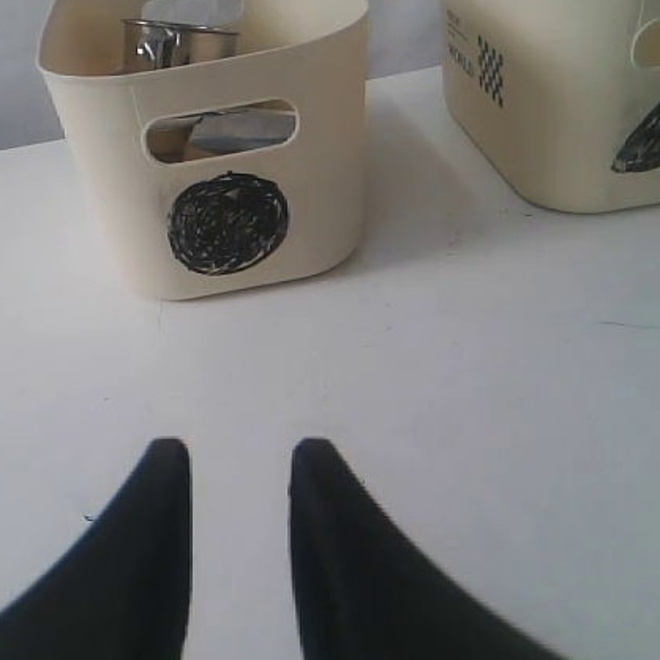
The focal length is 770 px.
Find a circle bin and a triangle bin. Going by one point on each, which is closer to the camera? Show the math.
Circle bin: pixel (108, 166), depth ≈ 40.5 cm
Triangle bin: pixel (547, 101), depth ≈ 45.0 cm
Depths: 40.5 < 45.0
Answer: circle bin
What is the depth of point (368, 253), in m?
0.49
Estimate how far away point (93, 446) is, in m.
0.38
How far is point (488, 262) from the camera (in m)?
0.46
